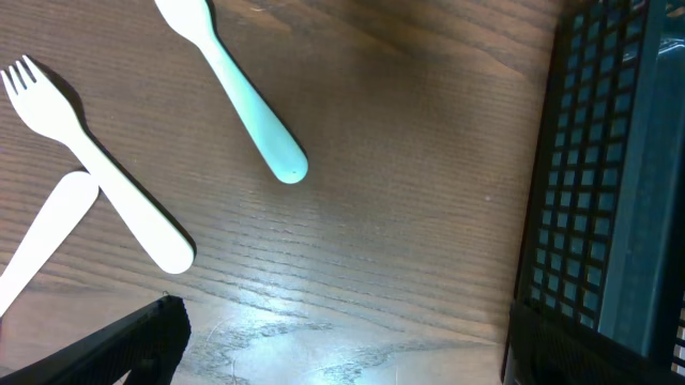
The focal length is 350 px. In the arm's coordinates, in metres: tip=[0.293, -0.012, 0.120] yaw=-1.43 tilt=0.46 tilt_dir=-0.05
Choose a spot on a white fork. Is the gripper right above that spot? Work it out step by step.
White fork: pixel (41, 105)
Where the gripper would land: (323, 244)
Gap right in the picture ≈ -0.169 m
Gap up in the picture ≈ 0.084 m
Picture right, in the arm's axes = (cos(yaw), sin(yaw)) = (cos(-1.43), sin(-1.43)) = (0.140, -0.990)
Picture up, in the arm's axes = (-sin(yaw), cos(yaw)) = (0.990, 0.140)
Move = gap right * picture right + gap up * picture up = -0.169 * (0.140, -0.990) + 0.084 * (0.990, 0.140) = (0.059, 0.179) m
New position = tip + move = (0.293, -0.012) + (0.059, 0.179) = (0.352, 0.167) m
Length of the move = sqrt(0.059^2 + 0.179^2) = 0.188 m
Lined up (within 0.02 m)? 0.188 >= 0.02, so no
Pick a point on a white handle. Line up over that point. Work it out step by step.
White handle: pixel (70, 201)
Where the gripper would land: (323, 244)
Gap right in the picture ≈ -0.156 m
Gap up in the picture ≈ 0.026 m
Picture right, in the arm's axes = (cos(yaw), sin(yaw)) = (cos(-1.43), sin(-1.43)) = (0.140, -0.990)
Picture up, in the arm's axes = (-sin(yaw), cos(yaw)) = (0.990, 0.140)
Move = gap right * picture right + gap up * picture up = -0.156 * (0.140, -0.990) + 0.026 * (0.990, 0.140) = (0.004, 0.158) m
New position = tip + move = (0.293, -0.012) + (0.004, 0.158) = (0.297, 0.146) m
Length of the move = sqrt(0.004^2 + 0.158^2) = 0.158 m
Lined up before the move (within 0.02 m)? 0.158 >= 0.02, so no
